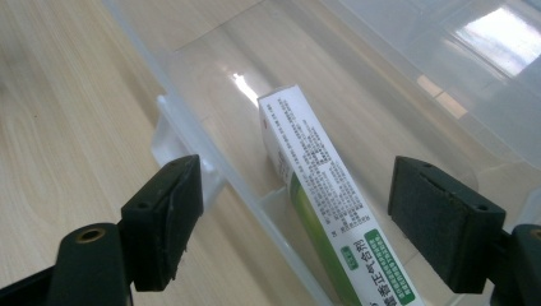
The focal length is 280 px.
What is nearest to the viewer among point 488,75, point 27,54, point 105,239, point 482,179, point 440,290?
point 105,239

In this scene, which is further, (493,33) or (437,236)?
(493,33)

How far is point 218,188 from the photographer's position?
0.168 metres

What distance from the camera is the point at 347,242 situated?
0.144m

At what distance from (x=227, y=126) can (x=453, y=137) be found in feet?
0.717

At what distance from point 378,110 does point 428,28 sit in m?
0.123

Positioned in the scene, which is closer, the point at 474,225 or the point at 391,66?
the point at 474,225

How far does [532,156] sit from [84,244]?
346mm

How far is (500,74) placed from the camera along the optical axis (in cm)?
28.6

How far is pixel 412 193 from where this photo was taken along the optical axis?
8.9 cm

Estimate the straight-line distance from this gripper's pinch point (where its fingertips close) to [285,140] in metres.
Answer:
0.054

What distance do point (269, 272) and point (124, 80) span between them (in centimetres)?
24.5

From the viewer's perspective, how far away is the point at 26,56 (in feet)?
1.025

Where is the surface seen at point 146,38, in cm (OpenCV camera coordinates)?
(-14.2, -13.1, 31.6)

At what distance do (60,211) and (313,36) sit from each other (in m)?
0.308

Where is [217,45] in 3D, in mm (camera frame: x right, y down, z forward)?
(-59, -120, 310)

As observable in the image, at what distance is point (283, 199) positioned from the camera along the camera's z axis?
0.248 m

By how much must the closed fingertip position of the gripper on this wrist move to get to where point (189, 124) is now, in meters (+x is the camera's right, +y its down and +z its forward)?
(-0.057, -0.024, 0.054)

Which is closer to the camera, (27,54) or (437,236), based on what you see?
(437,236)

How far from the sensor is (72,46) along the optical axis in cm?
31.5

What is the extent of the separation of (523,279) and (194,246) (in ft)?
0.726

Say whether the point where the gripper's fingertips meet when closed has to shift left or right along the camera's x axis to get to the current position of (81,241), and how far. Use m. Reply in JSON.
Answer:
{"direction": "left", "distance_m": 0.051}

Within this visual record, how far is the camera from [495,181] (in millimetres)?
249

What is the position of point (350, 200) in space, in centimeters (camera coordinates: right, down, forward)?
(4.4, 2.6, 15.2)

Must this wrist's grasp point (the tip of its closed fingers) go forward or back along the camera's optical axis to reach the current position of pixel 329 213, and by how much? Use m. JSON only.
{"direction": "forward", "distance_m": 0.037}

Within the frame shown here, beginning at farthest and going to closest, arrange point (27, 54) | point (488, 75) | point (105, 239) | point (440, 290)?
point (27, 54) > point (488, 75) > point (440, 290) > point (105, 239)

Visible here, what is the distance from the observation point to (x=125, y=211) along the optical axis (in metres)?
0.065
